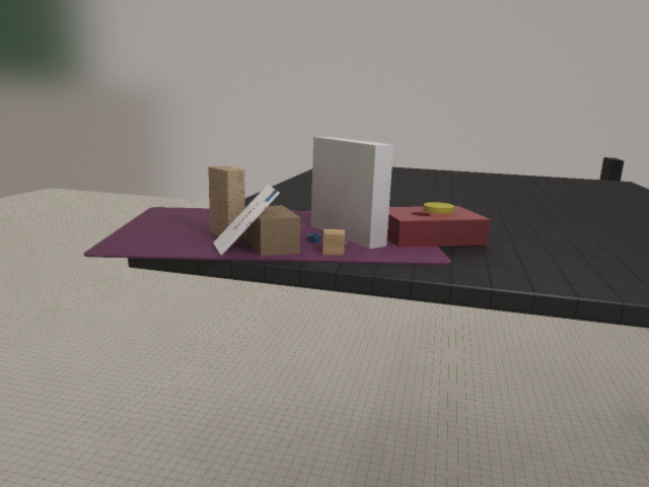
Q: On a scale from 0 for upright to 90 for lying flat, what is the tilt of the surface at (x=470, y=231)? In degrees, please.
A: Roughly 0 deg
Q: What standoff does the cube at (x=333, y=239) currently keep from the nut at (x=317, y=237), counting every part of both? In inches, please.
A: Roughly 1.2 inches
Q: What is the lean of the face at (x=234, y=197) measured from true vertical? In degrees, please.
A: Roughly 0 deg
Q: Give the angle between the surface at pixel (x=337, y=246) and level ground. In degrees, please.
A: Roughly 90 deg
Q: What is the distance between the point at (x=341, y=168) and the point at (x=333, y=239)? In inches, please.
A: Roughly 5.2 inches
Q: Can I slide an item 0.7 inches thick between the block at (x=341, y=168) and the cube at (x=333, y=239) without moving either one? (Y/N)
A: Y
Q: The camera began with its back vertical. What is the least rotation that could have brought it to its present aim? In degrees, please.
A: Roughly 15 deg
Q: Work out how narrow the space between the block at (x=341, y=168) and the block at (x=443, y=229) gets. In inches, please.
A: Roughly 0.6 inches
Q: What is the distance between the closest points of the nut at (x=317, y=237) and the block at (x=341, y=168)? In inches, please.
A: Roughly 1.5 inches
